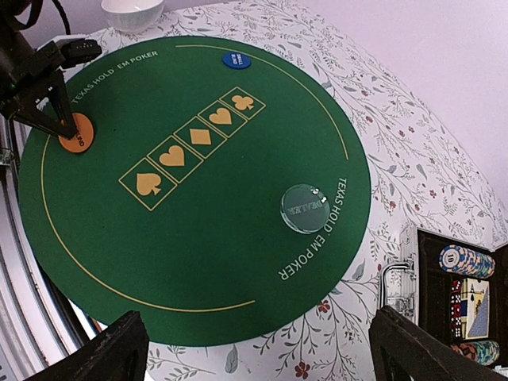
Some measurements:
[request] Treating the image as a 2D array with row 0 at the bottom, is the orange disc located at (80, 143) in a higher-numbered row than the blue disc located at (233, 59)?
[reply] no
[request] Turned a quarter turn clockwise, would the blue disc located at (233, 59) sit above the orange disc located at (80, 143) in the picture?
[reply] no
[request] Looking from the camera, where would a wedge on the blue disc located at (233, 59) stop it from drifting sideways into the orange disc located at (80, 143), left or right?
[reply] left
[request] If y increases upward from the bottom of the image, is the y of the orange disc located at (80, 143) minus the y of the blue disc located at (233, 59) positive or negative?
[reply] negative
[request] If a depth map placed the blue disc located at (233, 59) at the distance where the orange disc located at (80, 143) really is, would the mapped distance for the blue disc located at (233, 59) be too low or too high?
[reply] too low
